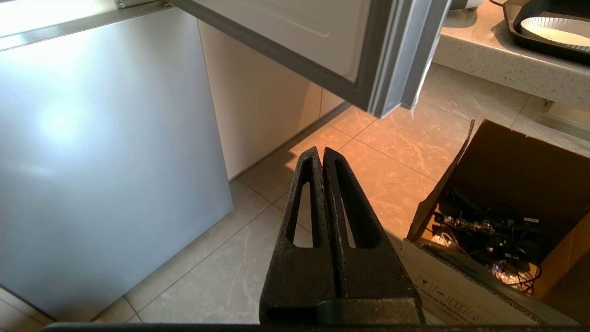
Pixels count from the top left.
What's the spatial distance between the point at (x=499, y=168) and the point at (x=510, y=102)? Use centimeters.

It comes to 99.8 cm.

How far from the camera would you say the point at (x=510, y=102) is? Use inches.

68.7 in from the camera.

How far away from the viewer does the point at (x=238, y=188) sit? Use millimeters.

Depth: 1276 mm.

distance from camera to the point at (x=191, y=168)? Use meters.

Maybe 0.900 m.

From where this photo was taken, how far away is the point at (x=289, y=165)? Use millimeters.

Around 1378 mm.

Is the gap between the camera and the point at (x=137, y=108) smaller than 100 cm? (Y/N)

Y

